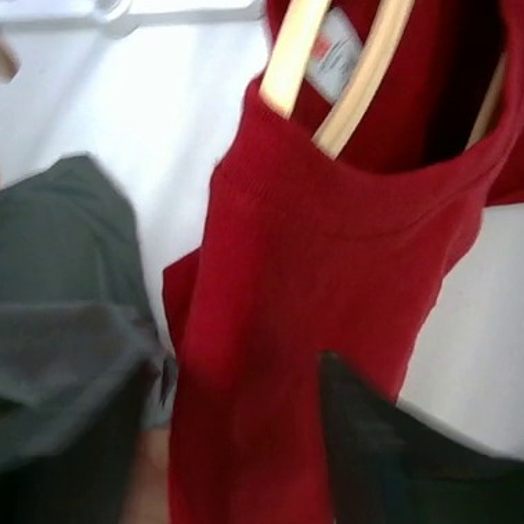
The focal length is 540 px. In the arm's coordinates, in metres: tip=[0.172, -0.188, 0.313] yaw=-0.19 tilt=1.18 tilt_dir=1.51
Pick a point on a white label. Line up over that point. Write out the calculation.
White label: at (335, 54)
Going straight down, the gripper lands at: (228, 359)
Offset right in the picture ≈ 0.035 m
Offset up in the picture ≈ 0.085 m
Picture right, in the arm's axes = (cos(yaw), sin(yaw)) = (cos(-0.19), sin(-0.19)) = (0.982, -0.189)
Picture up, in the arm's axes = (-sin(yaw), cos(yaw)) = (0.189, 0.982)
Move = offset right × picture right + offset up × picture up = 0.035 × (0.982, -0.189) + 0.085 × (0.189, 0.982) = (0.050, 0.077) m
Goal = tip + move = (0.172, -0.188) + (0.050, 0.077) = (0.222, -0.111) m
Distance to move = √(0.050² + 0.077²) = 0.092 m
Lined up already (within 0.02 m)? 0.092 ≥ 0.02, so no
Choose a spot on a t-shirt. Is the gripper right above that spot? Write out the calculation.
T-shirt: at (249, 299)
Going straight down, the gripper lands at: (228, 359)
Offset right in the picture ≈ 0.009 m
Offset up in the picture ≈ 0.014 m
Picture right, in the arm's axes = (cos(yaw), sin(yaw)) = (cos(-0.19), sin(-0.19)) = (0.982, -0.189)
Picture up, in the arm's axes = (-sin(yaw), cos(yaw)) = (0.189, 0.982)
Move = offset right × picture right + offset up × picture up = 0.009 × (0.982, -0.189) + 0.014 × (0.189, 0.982) = (0.011, 0.012) m
Goal = tip + move = (0.172, -0.188) + (0.011, 0.012) = (0.183, -0.176) m
Distance to move = √(0.011² + 0.012²) = 0.016 m
Lined up (within 0.02 m)? 0.016 < 0.02, so yes
